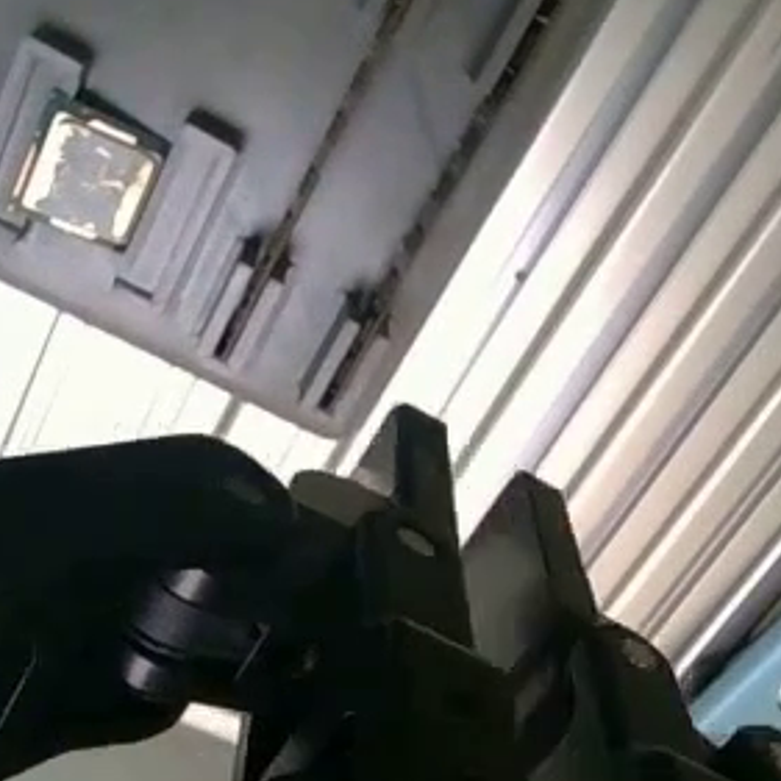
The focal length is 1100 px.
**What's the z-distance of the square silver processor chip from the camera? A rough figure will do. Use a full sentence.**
The distance between the lens and the square silver processor chip is 32 centimetres.

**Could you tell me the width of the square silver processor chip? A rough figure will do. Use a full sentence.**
The real-world width of the square silver processor chip is close to 3 centimetres.

